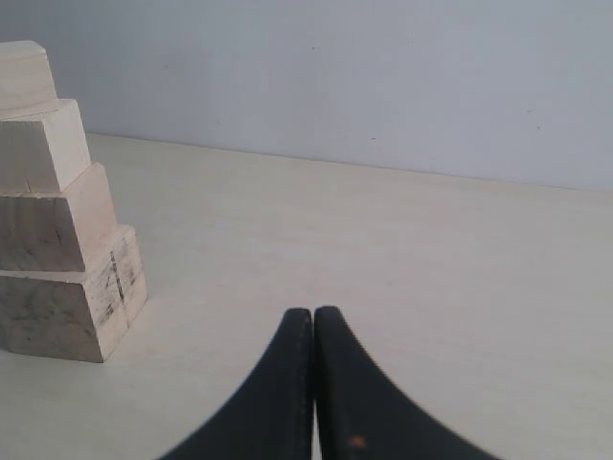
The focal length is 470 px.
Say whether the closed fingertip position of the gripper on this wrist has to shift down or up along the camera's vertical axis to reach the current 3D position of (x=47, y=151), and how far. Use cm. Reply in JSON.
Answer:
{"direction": "up", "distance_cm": 7.2}

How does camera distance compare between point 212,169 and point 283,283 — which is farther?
point 212,169

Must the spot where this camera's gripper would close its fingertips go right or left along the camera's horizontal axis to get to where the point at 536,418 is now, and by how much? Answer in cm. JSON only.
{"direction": "right", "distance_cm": 15.7}

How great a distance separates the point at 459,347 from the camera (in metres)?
0.382

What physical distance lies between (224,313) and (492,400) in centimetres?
22.3

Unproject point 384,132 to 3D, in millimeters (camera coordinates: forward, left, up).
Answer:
(670, -113, 112)

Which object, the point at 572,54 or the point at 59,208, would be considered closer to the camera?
the point at 59,208

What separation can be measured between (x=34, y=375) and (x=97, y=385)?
5.1cm

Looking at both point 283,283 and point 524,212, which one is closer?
point 283,283

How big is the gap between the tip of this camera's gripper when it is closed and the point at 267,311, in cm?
30.4

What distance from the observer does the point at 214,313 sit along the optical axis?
0.416 meters

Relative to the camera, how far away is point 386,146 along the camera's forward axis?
0.678m

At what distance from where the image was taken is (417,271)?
0.471m

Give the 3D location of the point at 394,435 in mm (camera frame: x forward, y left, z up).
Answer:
(65, -12, -31)

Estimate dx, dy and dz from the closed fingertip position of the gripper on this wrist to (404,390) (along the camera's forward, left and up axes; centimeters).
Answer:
(22.4, -7.1, -9.6)

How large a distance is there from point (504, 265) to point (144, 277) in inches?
13.81

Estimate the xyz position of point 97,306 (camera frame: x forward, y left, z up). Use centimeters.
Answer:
(34.8, 15.2, -6.9)

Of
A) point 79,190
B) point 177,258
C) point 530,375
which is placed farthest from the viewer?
point 177,258

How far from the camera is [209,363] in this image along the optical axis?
0.365 m

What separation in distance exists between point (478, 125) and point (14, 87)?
0.530 metres

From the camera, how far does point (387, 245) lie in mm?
513

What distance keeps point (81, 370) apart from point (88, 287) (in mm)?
73

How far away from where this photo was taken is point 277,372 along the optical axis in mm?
86

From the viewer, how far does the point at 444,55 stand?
0.599 metres

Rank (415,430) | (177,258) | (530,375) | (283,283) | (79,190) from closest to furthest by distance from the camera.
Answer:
(415,430) < (79,190) < (530,375) < (283,283) < (177,258)

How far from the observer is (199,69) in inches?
27.55

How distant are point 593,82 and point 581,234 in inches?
7.27
